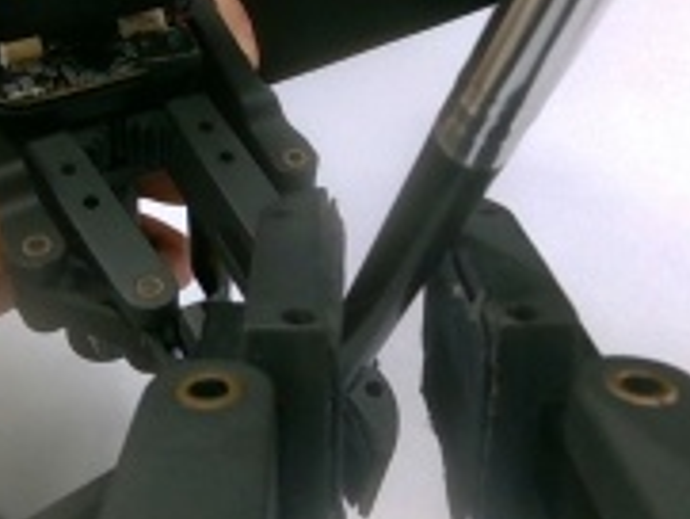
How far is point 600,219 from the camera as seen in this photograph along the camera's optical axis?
13.70 inches

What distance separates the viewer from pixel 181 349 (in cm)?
14.6

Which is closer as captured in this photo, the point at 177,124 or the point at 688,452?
the point at 688,452

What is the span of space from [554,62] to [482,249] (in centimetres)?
2.6

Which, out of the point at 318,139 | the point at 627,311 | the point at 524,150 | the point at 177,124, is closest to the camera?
the point at 177,124

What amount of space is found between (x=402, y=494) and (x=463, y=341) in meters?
0.191

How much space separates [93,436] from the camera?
0.310m

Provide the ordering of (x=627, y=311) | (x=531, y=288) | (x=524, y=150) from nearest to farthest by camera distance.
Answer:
(x=531, y=288) < (x=627, y=311) < (x=524, y=150)

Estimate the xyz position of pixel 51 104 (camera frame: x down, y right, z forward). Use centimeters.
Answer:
(-3.2, -6.0, 16.6)

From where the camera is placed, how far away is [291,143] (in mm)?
173

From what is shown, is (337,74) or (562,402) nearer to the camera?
(562,402)

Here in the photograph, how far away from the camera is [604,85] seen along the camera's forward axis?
42.8cm

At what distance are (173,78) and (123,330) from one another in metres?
0.061

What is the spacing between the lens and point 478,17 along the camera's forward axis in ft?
1.716

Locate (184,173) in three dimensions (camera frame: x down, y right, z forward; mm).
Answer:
(-19, -35, 180)

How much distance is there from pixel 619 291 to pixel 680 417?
257mm

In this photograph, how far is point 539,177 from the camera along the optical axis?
37.9 centimetres

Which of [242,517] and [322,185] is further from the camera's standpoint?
[322,185]

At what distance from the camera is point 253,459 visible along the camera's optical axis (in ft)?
0.212

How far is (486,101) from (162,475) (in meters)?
0.041

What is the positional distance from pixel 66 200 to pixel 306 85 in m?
0.363

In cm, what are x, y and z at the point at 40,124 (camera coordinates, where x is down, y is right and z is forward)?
(-2.8, -6.3, 16.7)

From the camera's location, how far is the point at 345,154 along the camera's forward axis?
42.9 cm
